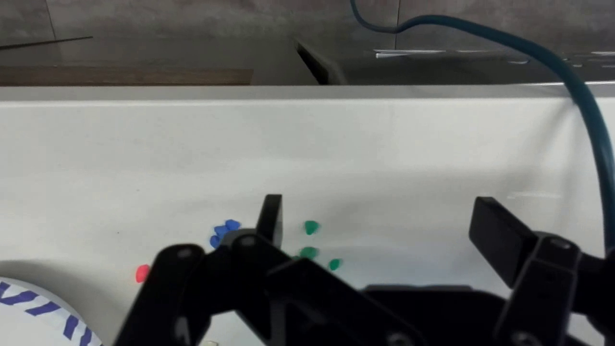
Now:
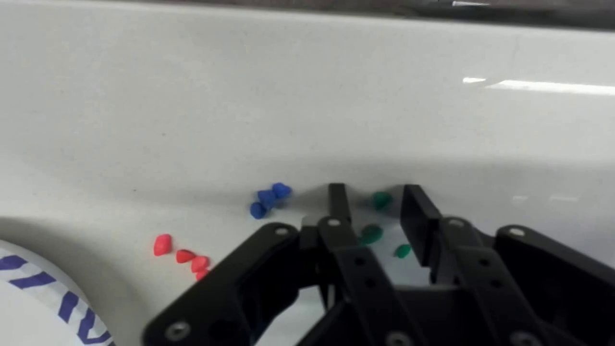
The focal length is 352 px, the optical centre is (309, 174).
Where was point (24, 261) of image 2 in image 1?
[36, 295]
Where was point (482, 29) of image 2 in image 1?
[365, 102]
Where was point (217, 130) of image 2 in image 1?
[178, 184]
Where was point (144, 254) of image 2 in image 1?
[129, 281]
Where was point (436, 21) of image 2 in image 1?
[331, 99]
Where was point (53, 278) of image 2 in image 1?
[58, 306]
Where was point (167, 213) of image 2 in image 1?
[145, 248]
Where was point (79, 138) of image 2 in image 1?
[73, 197]
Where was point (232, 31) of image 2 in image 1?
[183, 115]
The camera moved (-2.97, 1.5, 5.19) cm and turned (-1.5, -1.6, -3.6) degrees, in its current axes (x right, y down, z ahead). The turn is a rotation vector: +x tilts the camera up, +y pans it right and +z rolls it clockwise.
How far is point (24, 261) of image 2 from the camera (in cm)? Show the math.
Match in image 1: (36, 295)
Lens distortion: small
With the camera's turn undone = (36, 295) rotated by (1.5, 1.6, 3.6) degrees = (47, 266)
Disparity in x = 47 - 24 = 23 px
Pixels from centre = 47 - 309 = -262 px
Depth = (focal length * move right - pixels from centre * move ahead) / disparity = (352 * (-2.97) - (-262) * 5.19) / 23 = (-1045.44 - (-1359.78)) / 23 = 314.34 / 23 = 13.7 cm
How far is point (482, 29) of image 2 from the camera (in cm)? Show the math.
Match in image 1: (365, 102)
Lens distortion: small
With the camera's turn undone = (365, 102) rotated by (1.5, 1.6, 3.6) degrees = (380, 96)
Disparity in x = 380 - 482 = -102 px
Pixels from centre = 380 - 309 = 71 px
Depth = (focal length * move right - pixels from centre * move ahead) / disparity = (352 * (-2.97) - 71 * 5.19) / (-102) = (-1045.44 - 368.49) / (-102) = -1413.93 / (-102) = 13.9 cm
